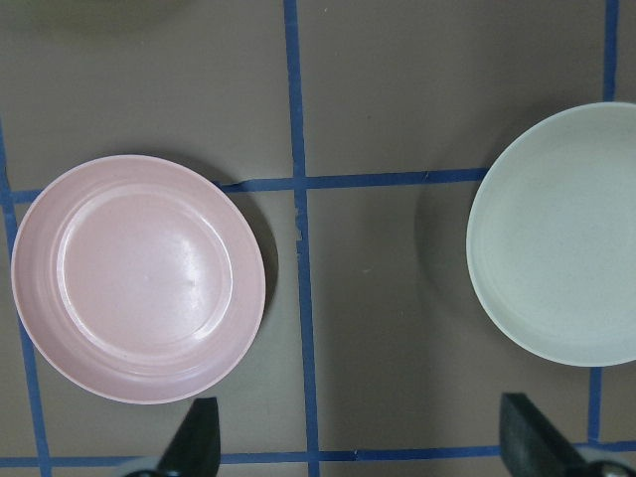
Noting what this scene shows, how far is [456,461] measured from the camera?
40.4 cm

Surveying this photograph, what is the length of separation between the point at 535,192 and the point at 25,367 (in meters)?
0.45

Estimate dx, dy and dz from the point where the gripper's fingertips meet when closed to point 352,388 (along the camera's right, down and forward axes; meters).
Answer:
(0.015, 0.069, 0.236)

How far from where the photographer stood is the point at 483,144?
0.36 metres

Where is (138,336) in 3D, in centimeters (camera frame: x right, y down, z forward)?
(-15.4, 8.1, 38.9)

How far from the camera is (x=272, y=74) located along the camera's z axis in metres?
0.36

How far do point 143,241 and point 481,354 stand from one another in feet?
0.97

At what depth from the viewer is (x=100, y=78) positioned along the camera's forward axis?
362 mm

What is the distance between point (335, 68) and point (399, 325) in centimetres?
21.4

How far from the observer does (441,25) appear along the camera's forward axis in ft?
1.15

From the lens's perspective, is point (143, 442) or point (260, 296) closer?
point (260, 296)

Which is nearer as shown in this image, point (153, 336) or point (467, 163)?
point (467, 163)

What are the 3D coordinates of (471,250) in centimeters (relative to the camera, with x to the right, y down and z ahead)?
(11.6, 0.8, 35.4)

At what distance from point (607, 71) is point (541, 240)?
13.9cm

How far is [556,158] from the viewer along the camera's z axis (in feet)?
1.16

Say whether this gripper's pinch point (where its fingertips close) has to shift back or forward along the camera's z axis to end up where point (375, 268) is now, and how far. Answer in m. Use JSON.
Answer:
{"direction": "forward", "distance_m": 0.219}

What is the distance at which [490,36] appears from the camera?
1.150 ft

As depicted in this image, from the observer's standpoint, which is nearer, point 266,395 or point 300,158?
point 300,158

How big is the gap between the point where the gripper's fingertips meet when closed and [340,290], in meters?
0.22

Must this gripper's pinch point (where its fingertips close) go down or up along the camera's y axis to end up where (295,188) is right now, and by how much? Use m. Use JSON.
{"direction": "up", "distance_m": 0.099}

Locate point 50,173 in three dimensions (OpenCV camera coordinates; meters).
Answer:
(-0.221, -0.055, 0.375)

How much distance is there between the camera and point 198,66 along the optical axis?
35.8cm

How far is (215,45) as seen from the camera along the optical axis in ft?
1.17

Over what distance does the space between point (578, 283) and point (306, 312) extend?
222 mm

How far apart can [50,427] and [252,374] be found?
19.1 centimetres
